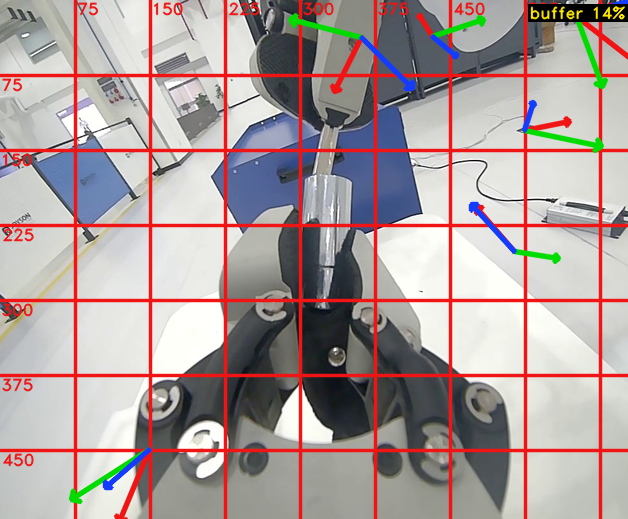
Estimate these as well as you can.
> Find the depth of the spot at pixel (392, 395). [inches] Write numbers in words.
Three inches
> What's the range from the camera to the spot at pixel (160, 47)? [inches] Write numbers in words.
Two hundred forty-five inches
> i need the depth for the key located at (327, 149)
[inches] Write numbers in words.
Five inches
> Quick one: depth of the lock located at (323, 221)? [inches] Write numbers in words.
Five inches
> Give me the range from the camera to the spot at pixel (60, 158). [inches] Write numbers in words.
One hundred forty-nine inches
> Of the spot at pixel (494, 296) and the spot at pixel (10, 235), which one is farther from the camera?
The spot at pixel (10, 235)
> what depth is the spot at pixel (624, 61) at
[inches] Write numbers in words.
Ninety-nine inches
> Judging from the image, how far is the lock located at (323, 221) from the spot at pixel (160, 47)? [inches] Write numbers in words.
Three hundred twenty-three inches
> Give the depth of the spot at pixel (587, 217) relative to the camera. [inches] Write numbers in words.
Forty-seven inches
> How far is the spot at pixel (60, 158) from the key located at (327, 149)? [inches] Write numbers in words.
One hundred ninety-seven inches
